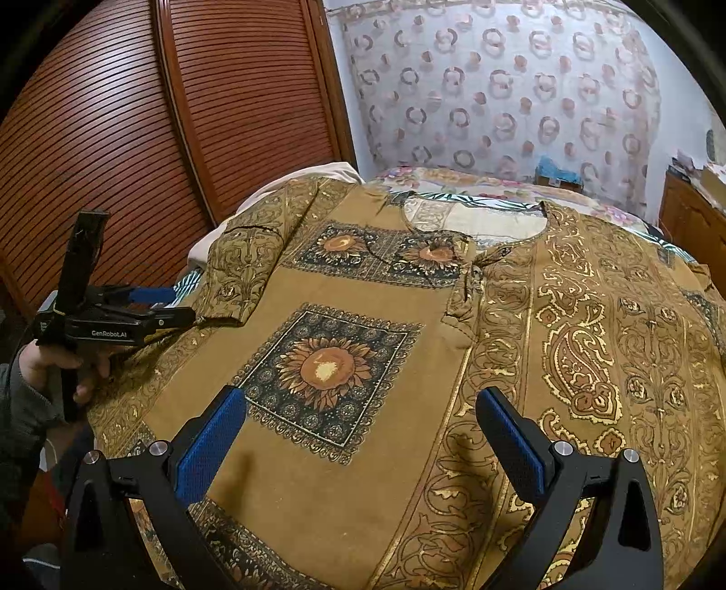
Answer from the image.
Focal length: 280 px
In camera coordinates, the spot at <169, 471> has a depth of 6.0 centimetres.
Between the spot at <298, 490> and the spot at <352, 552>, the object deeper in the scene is the spot at <298, 490>.
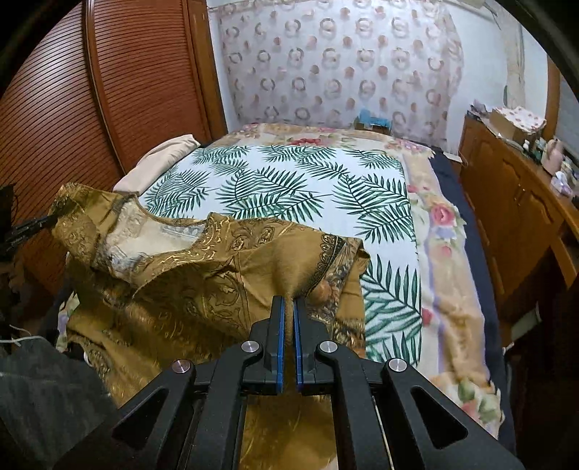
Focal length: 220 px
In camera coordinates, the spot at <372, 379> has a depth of 6.5 centimetres.
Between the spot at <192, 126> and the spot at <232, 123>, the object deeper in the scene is the spot at <232, 123>.
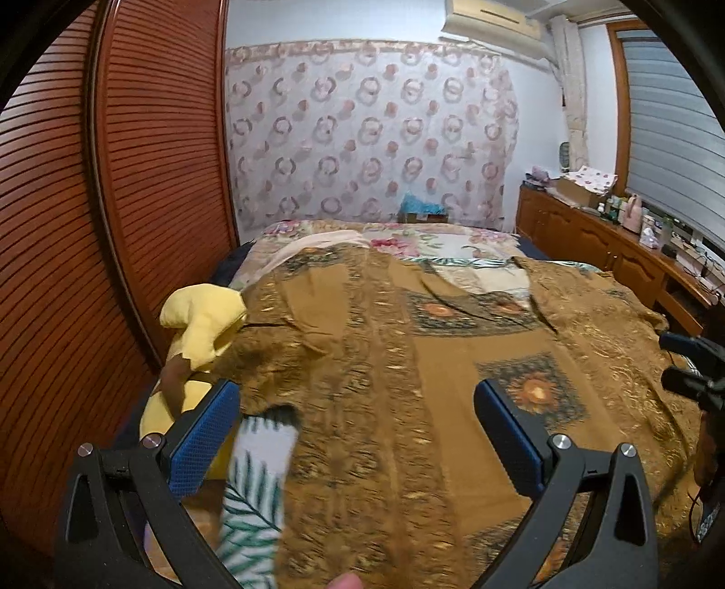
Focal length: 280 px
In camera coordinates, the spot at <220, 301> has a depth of 43.4 centimetres.
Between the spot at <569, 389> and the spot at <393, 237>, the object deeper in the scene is the spot at <393, 237>.
